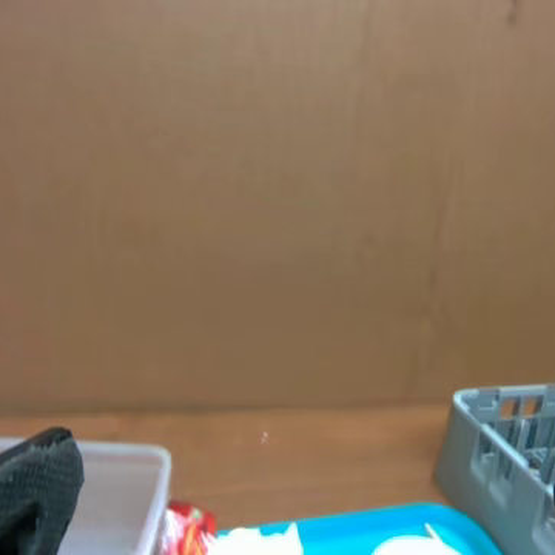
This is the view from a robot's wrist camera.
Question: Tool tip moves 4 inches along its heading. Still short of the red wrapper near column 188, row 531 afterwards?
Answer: yes

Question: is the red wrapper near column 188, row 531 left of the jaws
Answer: yes

